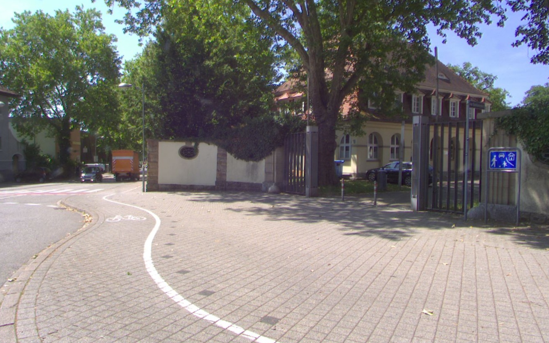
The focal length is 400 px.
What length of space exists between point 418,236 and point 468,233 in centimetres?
146

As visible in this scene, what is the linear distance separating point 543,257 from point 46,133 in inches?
1946

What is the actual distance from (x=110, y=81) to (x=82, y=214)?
35.3 metres

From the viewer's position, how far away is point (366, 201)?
16829 millimetres

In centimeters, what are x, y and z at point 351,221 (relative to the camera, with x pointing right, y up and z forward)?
(204, -129, 1106)

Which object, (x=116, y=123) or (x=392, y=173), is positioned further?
(x=116, y=123)

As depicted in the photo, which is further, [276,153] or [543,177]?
[276,153]

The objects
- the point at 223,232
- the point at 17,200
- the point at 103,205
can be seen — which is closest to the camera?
the point at 223,232

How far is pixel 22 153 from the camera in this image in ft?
136

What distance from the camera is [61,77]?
3969 centimetres

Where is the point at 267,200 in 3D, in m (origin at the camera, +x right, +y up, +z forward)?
(-0.29, -1.14, 16.50)

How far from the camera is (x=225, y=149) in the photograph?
2163cm

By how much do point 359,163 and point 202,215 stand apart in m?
19.5

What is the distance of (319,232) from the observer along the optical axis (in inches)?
354

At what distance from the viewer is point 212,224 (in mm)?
9907

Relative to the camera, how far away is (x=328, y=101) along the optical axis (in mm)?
21495

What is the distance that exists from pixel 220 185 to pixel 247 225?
12.2m

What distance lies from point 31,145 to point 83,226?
128ft

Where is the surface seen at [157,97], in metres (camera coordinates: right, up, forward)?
(-6.59, 3.96, 22.26)

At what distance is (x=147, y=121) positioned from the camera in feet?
81.1

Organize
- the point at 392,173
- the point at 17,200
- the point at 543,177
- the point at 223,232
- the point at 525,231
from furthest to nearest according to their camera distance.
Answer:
the point at 392,173, the point at 17,200, the point at 543,177, the point at 525,231, the point at 223,232

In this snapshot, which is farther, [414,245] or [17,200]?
[17,200]

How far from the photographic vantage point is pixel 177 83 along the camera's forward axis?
70.0 ft
